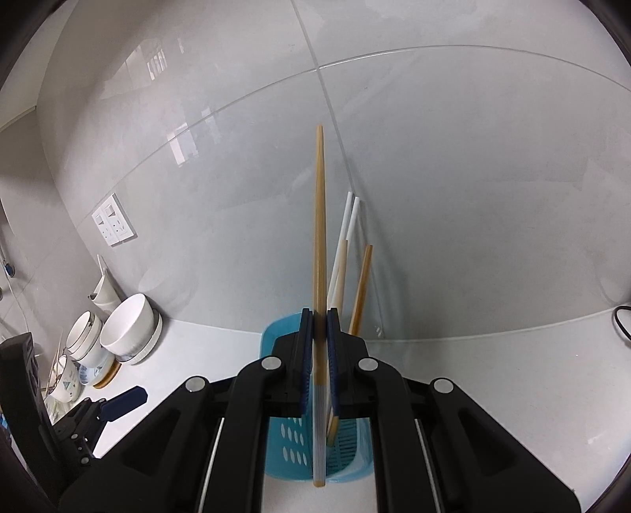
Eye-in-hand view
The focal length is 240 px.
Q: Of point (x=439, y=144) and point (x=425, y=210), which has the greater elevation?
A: Point (x=439, y=144)
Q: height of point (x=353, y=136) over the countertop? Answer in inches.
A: Approximately 10 inches
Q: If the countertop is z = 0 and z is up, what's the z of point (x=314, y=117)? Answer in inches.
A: Approximately 11 inches
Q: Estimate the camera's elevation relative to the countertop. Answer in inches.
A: Approximately 12 inches
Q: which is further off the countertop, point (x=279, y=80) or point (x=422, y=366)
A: Point (x=279, y=80)
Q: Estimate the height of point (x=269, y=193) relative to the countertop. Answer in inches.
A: Approximately 9 inches
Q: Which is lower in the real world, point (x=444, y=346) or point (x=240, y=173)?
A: Point (x=444, y=346)
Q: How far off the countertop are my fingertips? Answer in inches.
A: Approximately 8 inches
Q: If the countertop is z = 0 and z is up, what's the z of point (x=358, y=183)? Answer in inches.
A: Approximately 9 inches
